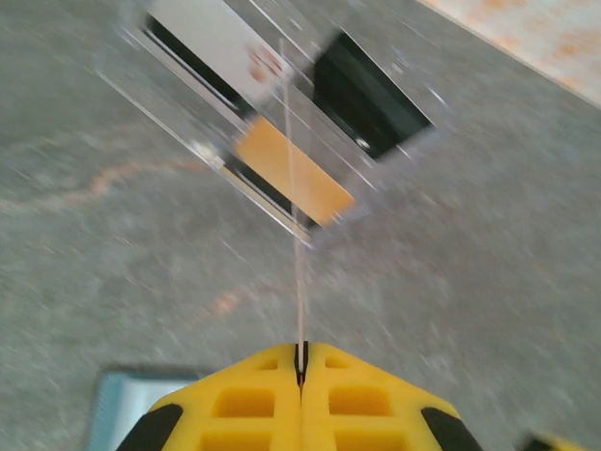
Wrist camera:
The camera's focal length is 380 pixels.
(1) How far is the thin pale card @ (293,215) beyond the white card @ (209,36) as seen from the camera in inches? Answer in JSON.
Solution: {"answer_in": 2.3}
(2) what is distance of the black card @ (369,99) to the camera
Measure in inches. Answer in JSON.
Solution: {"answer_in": 9.7}
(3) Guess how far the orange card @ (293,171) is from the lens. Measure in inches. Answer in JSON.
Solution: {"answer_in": 10.4}
